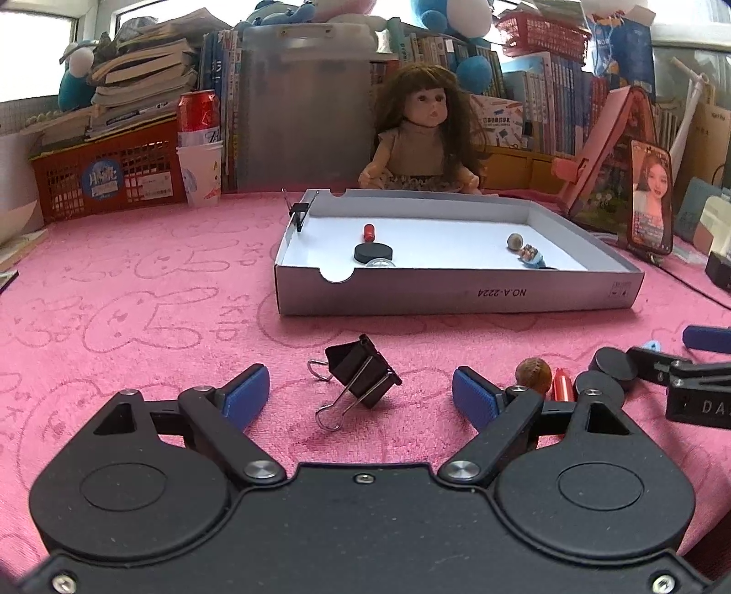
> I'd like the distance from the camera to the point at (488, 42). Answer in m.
Roughly 0.578 m from the viewpoint.
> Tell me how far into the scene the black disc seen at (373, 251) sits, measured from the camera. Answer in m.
Somewhere near 0.296 m.
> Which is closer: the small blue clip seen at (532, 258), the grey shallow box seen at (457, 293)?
Closer: the grey shallow box
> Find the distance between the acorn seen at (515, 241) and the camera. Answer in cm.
I'd say 33.9 cm.
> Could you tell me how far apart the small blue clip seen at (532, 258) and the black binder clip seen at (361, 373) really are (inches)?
Around 9.4 in, point to point.
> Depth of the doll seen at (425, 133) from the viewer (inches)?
That's 19.0 in.
